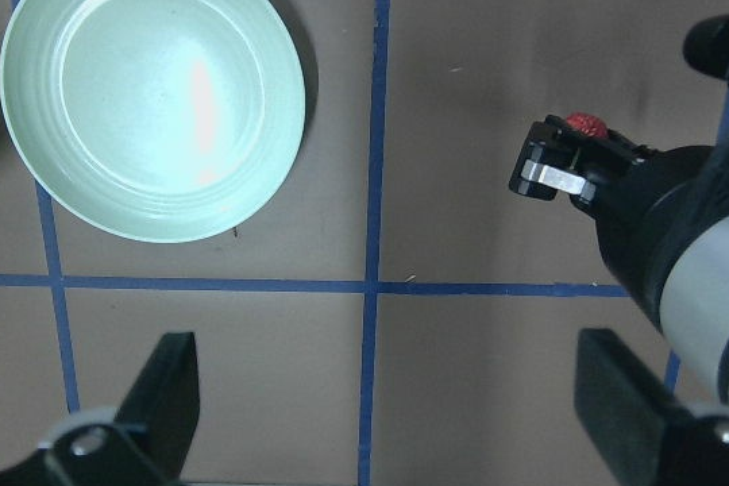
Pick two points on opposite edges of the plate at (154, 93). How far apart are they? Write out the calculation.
Real size ≈ 19.4 cm
Opposite edges: (10, 19), (293, 160)
Apparent size = √((293 − 10)² + (160 − 19)²) = 316 px
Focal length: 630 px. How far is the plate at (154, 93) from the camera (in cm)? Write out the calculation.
Distance from the camera = focal length × real size ÷ apparent size = 630 × 19.4 ÷ 316 = 38.7 cm
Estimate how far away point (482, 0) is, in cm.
40.4
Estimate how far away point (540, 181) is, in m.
0.31
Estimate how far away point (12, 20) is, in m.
0.39
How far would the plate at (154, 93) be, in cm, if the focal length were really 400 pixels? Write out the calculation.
Distance from the camera = focal length × real size ÷ apparent size = 400 × 19.4 ÷ 316 = 24.6 cm
